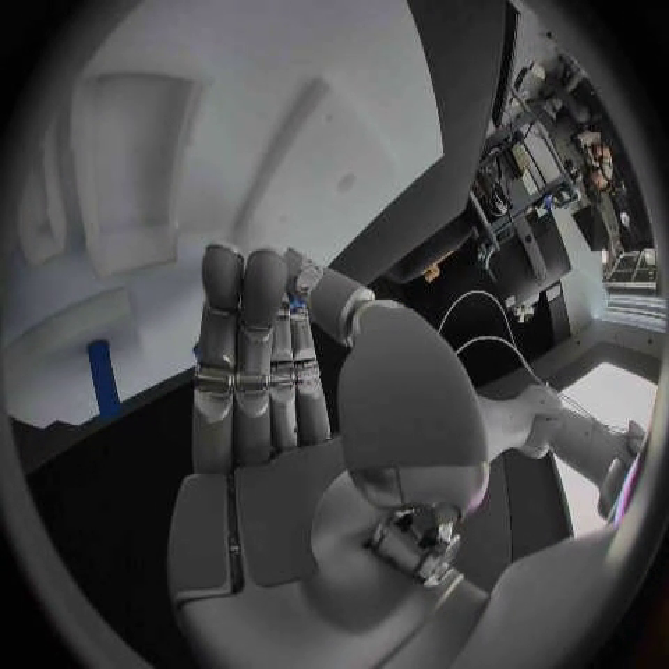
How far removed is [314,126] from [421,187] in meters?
0.19

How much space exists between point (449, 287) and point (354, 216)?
2.78m

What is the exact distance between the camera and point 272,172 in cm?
8.0

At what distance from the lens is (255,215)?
100 millimetres

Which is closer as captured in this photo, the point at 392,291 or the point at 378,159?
the point at 378,159

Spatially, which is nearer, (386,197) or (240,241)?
(240,241)

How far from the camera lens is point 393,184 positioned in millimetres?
154

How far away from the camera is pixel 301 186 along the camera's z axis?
0.327 feet

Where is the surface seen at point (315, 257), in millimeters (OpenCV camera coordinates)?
(-16, -73, 213)

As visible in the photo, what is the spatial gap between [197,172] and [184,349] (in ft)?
0.65

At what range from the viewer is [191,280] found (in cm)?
11.4

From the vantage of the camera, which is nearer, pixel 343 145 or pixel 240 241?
pixel 343 145

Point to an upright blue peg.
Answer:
(101, 378)

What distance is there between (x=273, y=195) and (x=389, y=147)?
0.09 m

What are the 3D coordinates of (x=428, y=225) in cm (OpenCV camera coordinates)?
(23.2, -20.3, 37.3)

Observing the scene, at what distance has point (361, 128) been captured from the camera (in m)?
0.08

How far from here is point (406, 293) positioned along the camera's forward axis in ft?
9.62

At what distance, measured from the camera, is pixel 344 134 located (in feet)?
0.26
